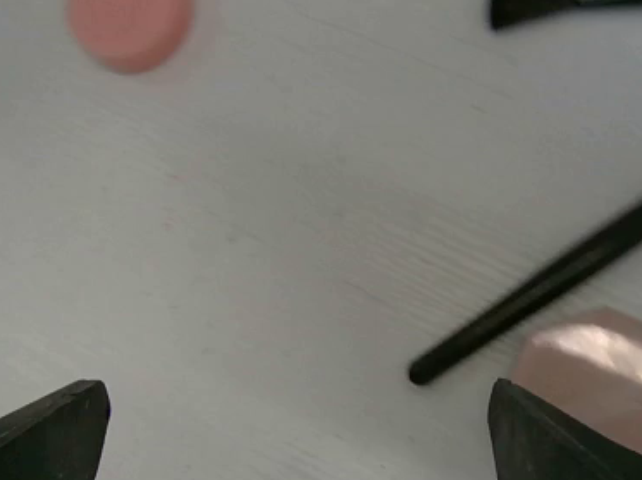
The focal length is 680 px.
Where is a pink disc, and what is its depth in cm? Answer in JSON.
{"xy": [131, 4], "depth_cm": 28.1}
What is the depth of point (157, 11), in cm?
27.9
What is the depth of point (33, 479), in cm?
11.2
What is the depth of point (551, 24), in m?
0.253
